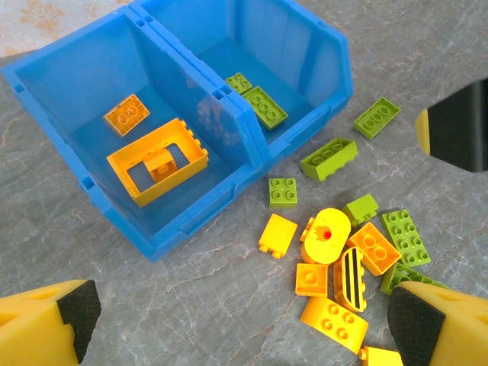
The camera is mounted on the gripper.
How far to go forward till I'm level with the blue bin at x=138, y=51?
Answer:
Approximately 13.5 inches.
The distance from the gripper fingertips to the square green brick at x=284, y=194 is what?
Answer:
Approximately 10.3 inches.
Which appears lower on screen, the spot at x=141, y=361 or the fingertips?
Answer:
The spot at x=141, y=361.
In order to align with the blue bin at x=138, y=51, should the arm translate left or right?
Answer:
Left.
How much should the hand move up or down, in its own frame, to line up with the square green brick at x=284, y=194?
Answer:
Down: 3.6 inches.
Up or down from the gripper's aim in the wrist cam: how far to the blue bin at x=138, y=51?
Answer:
Up: 2.3 inches.
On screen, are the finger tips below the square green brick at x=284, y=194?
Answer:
Yes.
